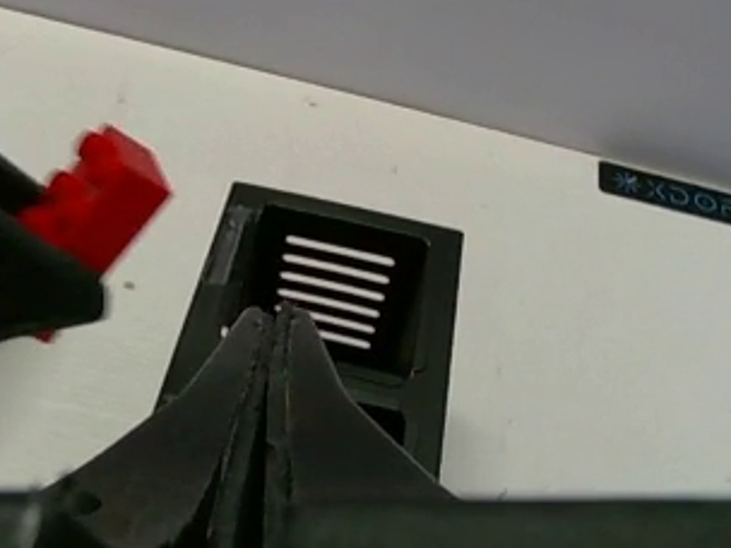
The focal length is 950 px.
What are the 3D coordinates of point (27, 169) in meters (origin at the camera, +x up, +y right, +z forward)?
(0.066, -0.212, 0.578)

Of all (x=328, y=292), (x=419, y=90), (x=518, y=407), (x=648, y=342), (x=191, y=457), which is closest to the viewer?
(x=191, y=457)

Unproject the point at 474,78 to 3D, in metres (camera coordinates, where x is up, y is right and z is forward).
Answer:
(0.136, 0.075, 0.653)

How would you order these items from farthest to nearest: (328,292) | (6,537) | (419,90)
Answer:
(419,90) > (328,292) > (6,537)

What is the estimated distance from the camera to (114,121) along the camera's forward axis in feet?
2.027

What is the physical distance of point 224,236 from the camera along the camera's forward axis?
39.9 centimetres

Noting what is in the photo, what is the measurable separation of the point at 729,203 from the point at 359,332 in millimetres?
339

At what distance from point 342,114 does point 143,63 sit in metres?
0.148

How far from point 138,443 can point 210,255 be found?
11.93 inches

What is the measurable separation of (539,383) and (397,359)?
0.141 metres

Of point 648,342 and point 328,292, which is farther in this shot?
point 648,342

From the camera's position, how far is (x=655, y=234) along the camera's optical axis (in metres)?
0.641

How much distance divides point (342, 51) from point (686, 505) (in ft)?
2.103

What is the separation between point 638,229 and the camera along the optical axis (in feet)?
2.106

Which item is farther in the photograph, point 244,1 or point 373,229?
point 244,1

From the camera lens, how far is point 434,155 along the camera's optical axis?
2.143 feet

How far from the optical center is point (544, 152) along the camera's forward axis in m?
0.676

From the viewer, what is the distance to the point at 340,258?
0.434 meters

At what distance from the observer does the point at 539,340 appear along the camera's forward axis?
565mm

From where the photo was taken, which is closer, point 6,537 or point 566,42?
point 6,537

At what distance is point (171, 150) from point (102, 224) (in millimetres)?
343

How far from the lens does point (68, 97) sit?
0.626 m

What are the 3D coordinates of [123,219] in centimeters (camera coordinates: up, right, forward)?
(1.6, -7.3, 27.9)
